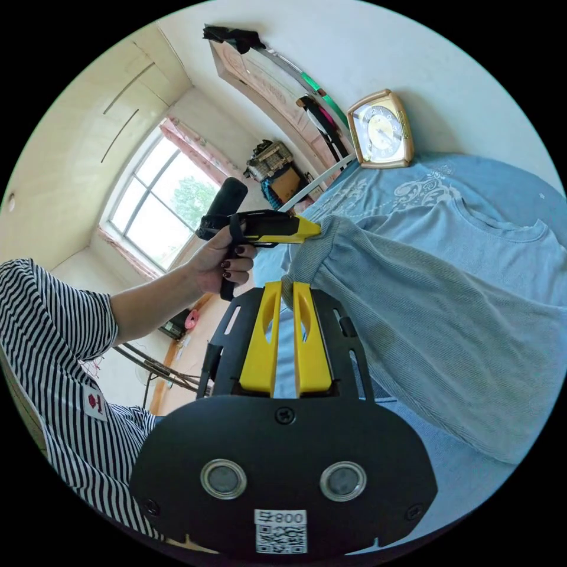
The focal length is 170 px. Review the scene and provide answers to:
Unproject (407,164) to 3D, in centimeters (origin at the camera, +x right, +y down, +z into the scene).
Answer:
(59.7, -60.1, 52.9)

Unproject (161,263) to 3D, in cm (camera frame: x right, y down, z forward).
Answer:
(-328.7, -64.4, 362.4)

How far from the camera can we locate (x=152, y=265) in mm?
3503

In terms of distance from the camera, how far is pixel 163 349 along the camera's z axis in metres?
3.302

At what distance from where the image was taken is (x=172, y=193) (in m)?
2.826

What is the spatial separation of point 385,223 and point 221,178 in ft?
10.908

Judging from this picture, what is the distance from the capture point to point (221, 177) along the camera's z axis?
2.651 m

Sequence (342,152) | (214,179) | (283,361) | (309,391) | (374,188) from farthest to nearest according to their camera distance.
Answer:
1. (214,179)
2. (342,152)
3. (374,188)
4. (283,361)
5. (309,391)

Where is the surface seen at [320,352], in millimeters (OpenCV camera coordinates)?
(16, 29, 71)

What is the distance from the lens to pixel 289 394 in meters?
0.329

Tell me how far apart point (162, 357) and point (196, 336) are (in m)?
1.330

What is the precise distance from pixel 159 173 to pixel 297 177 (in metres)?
3.150

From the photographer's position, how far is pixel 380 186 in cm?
60.8

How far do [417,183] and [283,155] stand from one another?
2.237m

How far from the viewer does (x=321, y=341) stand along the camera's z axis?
7.6 centimetres

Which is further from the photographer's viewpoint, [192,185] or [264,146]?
[192,185]

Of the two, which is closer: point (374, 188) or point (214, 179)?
point (374, 188)

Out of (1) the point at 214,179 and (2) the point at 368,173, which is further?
(1) the point at 214,179

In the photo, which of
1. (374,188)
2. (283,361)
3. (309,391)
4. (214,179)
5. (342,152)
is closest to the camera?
(309,391)

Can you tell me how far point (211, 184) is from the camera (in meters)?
2.865

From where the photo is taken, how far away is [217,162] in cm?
248.5

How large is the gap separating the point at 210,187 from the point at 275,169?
1.703 metres
